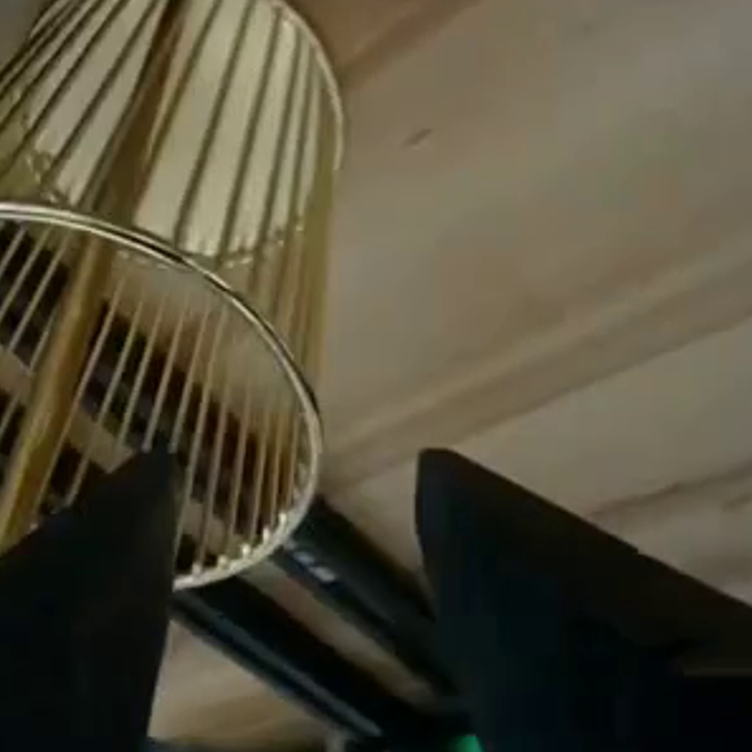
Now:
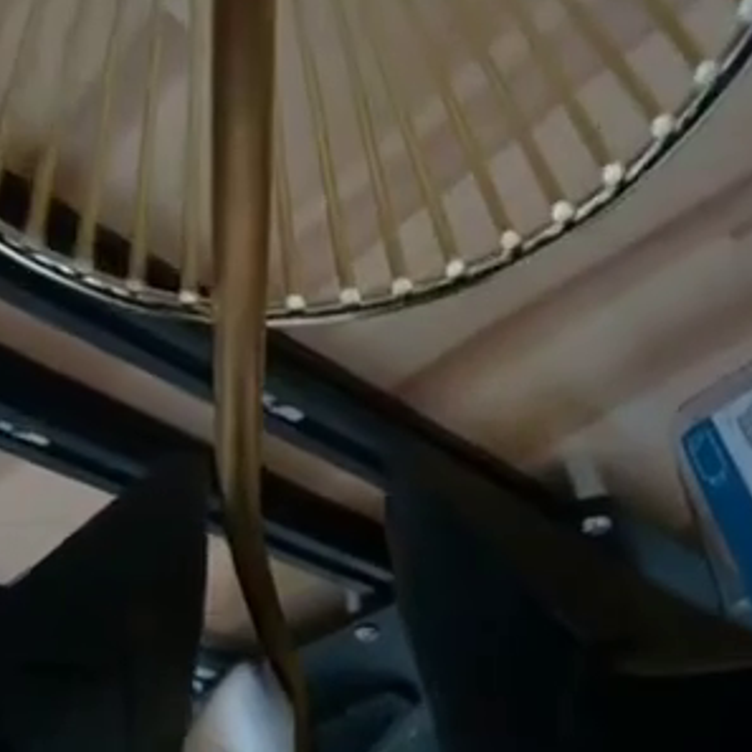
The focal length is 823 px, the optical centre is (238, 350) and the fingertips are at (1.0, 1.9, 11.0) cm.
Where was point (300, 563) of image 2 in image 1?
[293, 697]
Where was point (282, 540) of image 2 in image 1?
[282, 673]
